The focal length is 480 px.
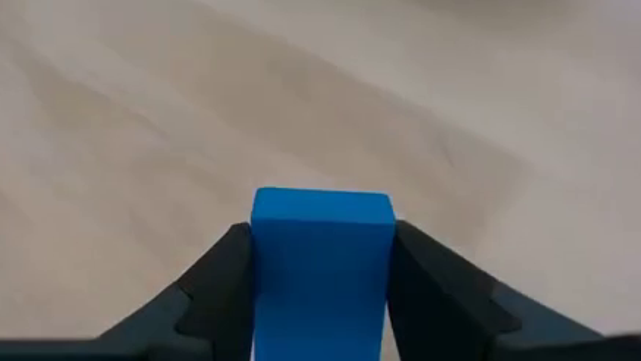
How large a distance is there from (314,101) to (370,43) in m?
0.036

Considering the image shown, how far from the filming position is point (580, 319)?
15.6 centimetres

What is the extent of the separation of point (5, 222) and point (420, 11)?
8.24 inches

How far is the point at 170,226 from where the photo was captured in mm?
189

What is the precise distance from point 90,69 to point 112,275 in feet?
0.360

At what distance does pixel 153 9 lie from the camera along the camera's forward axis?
23.7 centimetres

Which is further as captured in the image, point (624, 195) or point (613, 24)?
point (613, 24)

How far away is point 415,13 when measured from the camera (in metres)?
0.208

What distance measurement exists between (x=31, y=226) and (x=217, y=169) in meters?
0.090

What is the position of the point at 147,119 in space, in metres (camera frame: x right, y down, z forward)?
(-0.080, -0.028, 0.211)

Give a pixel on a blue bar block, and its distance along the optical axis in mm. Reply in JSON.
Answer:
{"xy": [324, 260], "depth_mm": 99}

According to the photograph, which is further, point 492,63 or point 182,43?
point 182,43

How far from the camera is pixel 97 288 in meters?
0.184

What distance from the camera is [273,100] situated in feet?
0.666

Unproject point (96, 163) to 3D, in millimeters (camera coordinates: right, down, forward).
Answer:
(-103, -8, 206)

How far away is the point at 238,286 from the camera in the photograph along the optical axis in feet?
0.257

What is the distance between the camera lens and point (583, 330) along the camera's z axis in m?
0.065

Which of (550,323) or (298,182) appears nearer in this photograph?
(550,323)
